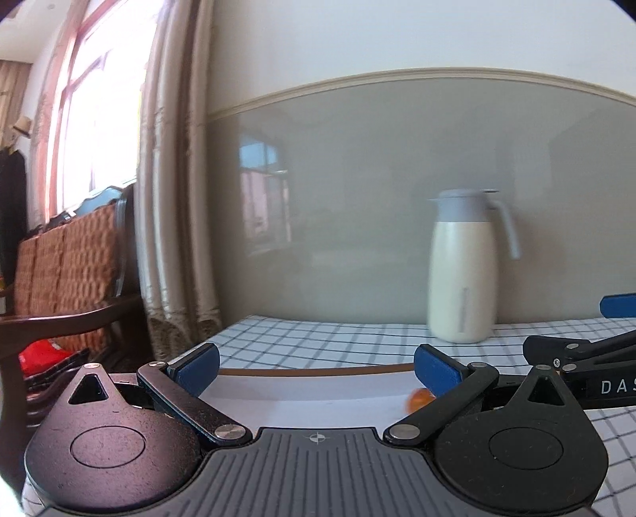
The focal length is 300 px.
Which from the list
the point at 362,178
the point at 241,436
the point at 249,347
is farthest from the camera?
the point at 362,178

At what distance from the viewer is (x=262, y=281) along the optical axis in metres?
0.735

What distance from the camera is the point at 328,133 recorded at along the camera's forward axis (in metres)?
0.624

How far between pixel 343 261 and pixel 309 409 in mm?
382

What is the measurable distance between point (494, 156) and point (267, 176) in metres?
0.526

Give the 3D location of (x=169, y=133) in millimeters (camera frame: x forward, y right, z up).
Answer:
(614, -367, 351)

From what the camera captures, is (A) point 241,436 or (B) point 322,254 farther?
(B) point 322,254

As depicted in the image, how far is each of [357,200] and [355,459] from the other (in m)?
0.615

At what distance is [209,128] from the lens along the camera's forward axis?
726 mm

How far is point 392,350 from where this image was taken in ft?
1.627

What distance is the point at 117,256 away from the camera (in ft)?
2.344

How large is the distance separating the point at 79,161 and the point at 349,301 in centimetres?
163.6

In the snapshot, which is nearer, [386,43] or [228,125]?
[386,43]

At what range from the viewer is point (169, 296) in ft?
2.150

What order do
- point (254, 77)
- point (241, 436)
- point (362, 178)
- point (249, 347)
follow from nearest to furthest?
point (241, 436) < point (249, 347) < point (362, 178) < point (254, 77)

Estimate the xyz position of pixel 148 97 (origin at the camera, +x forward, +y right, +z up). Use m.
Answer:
(0.597, -0.453, 0.476)

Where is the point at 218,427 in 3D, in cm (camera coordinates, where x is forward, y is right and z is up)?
(6.2, -2.4, -3.7)

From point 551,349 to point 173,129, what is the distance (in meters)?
0.811

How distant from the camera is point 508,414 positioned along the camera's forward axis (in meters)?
0.059

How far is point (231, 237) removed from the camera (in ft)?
2.446

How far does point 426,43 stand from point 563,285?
0.642 m

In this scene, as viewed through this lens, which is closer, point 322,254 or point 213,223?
point 322,254

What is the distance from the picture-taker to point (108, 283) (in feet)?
2.298
